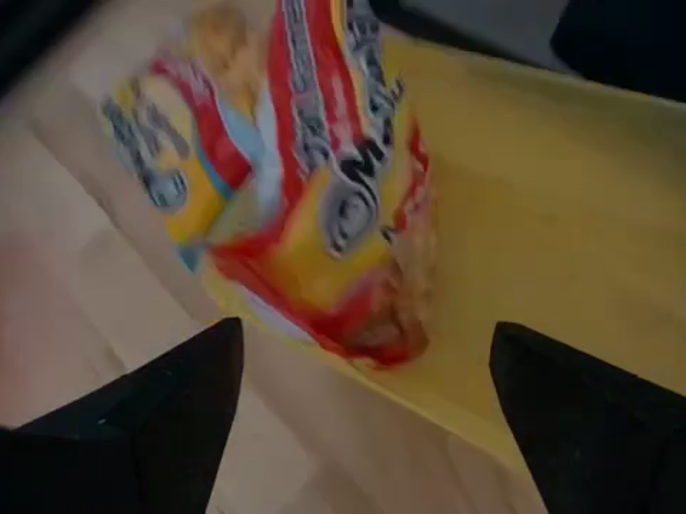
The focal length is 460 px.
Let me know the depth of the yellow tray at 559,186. approx. 8.5 in
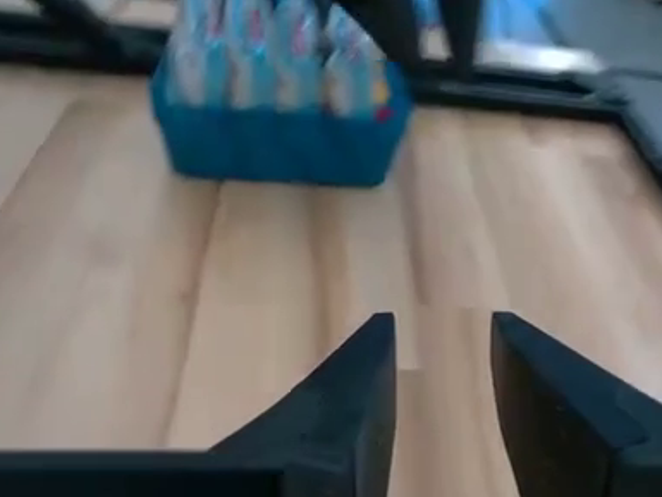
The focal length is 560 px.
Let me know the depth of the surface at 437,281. approx. 14.9 in
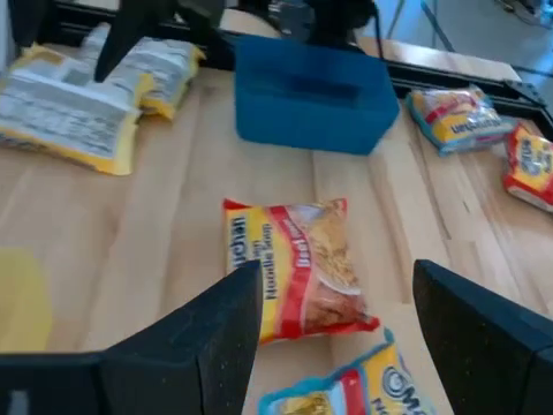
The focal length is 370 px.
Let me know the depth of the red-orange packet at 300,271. approx. 11.2 in
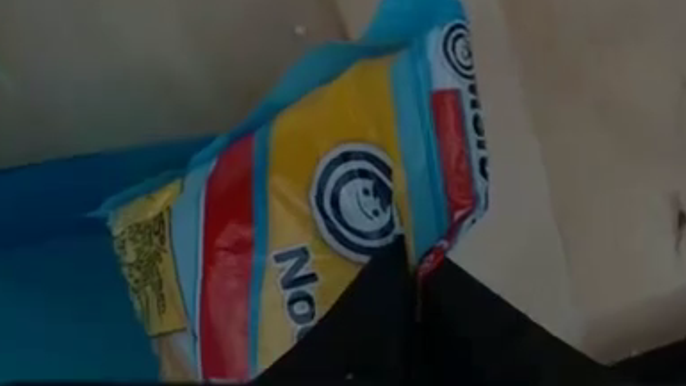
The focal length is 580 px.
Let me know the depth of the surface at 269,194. approx. 4.2 in
